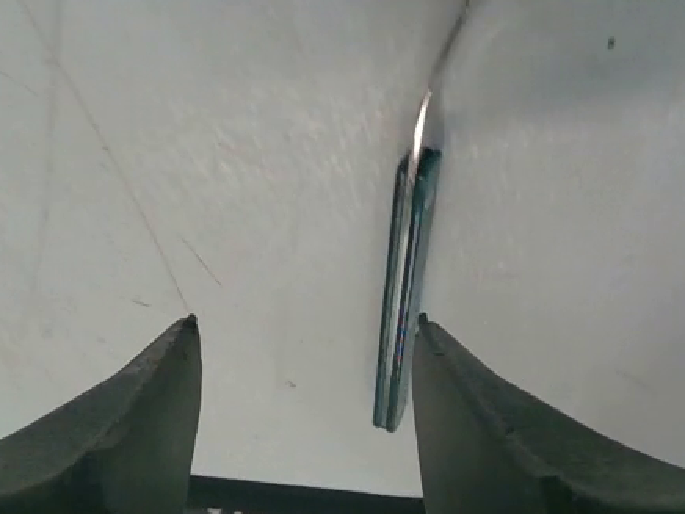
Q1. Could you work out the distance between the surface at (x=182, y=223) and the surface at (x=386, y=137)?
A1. 7.7 centimeters

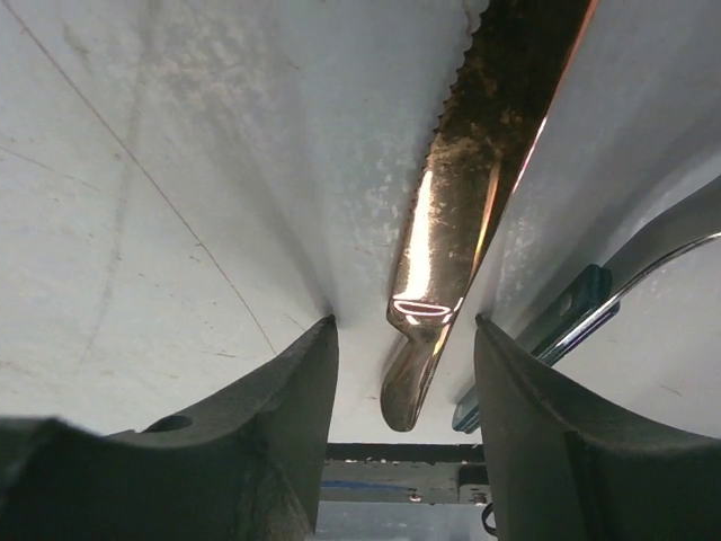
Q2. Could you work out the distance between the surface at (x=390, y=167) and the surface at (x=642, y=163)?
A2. 4.9 centimeters

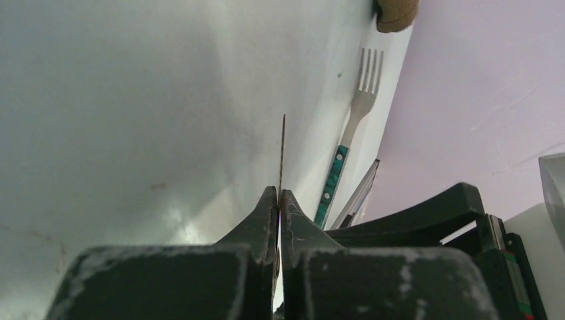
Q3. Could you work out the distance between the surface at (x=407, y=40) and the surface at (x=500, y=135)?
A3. 26.7 centimeters

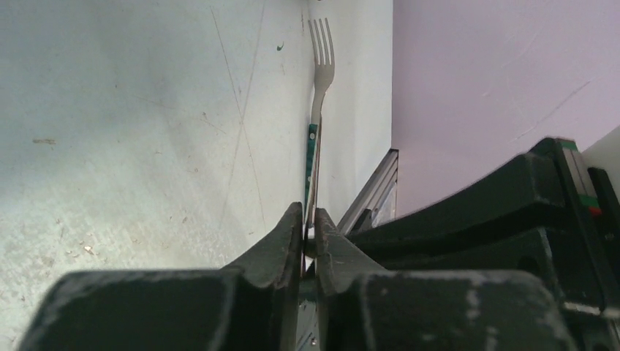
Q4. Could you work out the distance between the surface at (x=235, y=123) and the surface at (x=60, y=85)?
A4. 11.2 centimeters

